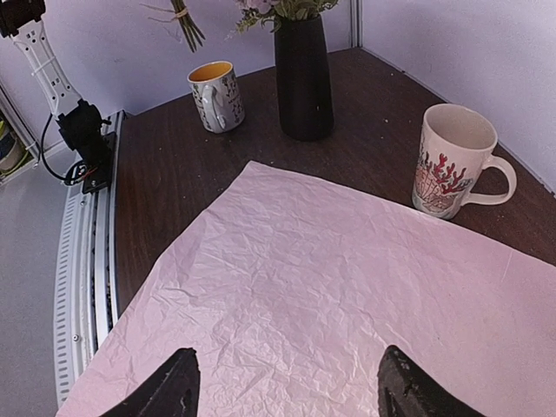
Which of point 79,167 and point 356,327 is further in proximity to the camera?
point 79,167

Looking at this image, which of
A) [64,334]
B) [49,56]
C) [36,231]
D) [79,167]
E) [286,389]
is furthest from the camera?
[79,167]

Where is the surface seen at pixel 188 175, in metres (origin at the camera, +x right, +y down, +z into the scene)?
(-0.163, -0.053, 0.492)

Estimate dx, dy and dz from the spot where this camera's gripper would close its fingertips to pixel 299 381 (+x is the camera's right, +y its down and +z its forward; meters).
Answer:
(0.016, 0.127, 0.176)

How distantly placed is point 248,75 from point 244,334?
637 millimetres

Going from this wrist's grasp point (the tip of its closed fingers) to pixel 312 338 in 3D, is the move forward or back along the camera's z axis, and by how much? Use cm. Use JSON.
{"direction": "forward", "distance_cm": 20.4}

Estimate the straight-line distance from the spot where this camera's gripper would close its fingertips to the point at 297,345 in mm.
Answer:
223

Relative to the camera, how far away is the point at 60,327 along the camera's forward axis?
326mm

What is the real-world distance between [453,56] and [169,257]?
0.658 m

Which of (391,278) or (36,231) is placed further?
(36,231)

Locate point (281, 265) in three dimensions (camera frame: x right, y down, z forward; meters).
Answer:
(-0.002, 0.072, 0.357)

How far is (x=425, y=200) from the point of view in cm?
36.0

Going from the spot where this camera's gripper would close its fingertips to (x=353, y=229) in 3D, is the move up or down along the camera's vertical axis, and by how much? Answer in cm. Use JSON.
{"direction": "up", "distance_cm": 2.4}

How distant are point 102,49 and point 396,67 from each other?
2.531 ft

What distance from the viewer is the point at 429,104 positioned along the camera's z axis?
1.799 ft

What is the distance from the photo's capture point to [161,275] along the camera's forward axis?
0.354 m

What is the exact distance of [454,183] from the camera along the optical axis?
0.306 metres

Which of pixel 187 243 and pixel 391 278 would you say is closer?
pixel 391 278

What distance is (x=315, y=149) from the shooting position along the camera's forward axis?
493mm

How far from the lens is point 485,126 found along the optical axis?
29.0 cm

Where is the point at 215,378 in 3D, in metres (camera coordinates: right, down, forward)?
(-0.073, 0.186, 0.276)

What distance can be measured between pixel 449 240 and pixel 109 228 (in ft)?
1.720

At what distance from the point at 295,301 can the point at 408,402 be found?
269 mm

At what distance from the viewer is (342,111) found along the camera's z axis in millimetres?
558

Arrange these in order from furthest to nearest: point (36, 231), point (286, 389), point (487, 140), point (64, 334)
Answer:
point (36, 231), point (64, 334), point (487, 140), point (286, 389)

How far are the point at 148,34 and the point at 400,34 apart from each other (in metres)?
0.633

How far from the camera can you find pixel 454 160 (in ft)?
0.923
